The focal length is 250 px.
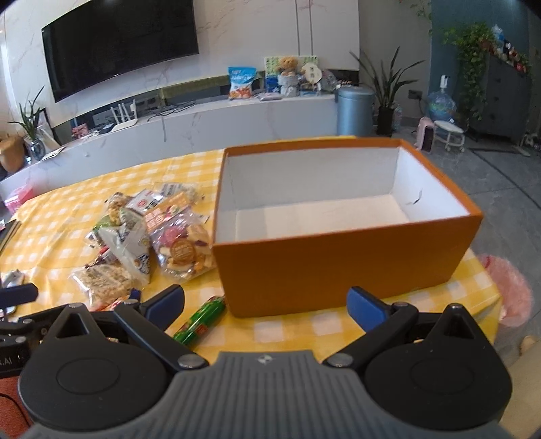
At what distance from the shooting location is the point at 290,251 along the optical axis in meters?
0.226

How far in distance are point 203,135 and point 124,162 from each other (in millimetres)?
624

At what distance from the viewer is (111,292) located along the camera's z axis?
277 millimetres

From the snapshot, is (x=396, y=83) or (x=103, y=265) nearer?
(x=103, y=265)

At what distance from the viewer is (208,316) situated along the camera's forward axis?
277 mm

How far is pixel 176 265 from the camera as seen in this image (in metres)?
0.318

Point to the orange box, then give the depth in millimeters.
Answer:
(345, 263), 245 millimeters

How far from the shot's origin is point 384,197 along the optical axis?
0.438 metres

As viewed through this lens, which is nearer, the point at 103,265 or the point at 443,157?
the point at 103,265

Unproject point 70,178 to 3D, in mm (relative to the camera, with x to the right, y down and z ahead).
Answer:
(-1612, -398, 1568)

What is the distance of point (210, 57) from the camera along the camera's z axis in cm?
144.5

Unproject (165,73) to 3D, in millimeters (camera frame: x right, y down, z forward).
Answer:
(-734, -1107, 1458)

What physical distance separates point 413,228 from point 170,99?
1.901m

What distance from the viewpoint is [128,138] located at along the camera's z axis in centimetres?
149.4

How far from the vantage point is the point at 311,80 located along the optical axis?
5.104ft

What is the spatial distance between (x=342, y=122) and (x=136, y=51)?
4.918 ft

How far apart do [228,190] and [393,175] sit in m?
0.290

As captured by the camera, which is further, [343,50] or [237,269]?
[343,50]
